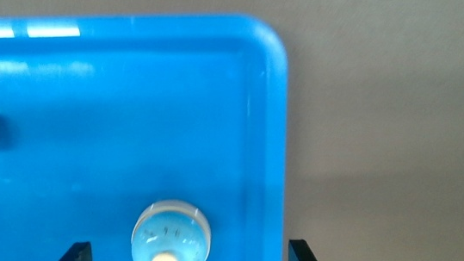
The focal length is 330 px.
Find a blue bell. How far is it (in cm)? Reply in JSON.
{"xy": [171, 243], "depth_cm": 24.4}
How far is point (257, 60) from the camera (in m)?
0.236
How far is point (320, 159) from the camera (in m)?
0.268
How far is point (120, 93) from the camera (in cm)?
26.0
